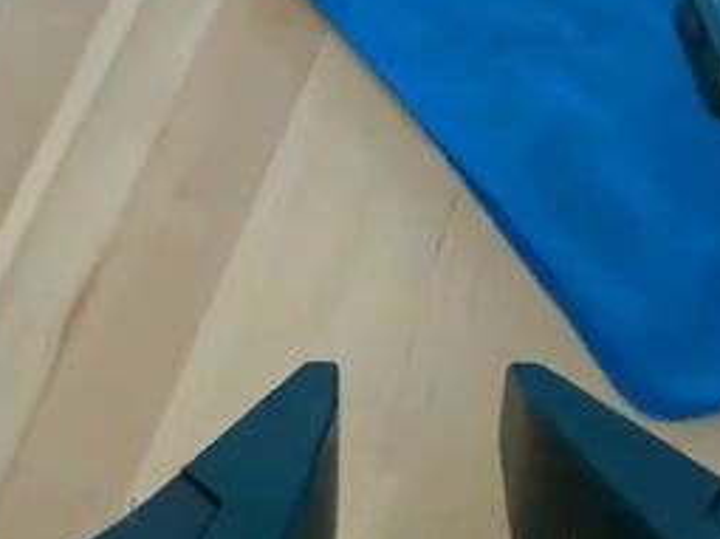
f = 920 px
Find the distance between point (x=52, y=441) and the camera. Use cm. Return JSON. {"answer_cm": 34.7}
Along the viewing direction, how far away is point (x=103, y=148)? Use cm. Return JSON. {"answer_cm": 37.3}
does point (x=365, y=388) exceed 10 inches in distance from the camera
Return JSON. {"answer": true}
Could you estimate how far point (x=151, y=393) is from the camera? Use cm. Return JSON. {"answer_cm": 35.0}
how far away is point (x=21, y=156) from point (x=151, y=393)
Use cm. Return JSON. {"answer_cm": 11.5}
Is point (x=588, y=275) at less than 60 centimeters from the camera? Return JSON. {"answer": true}
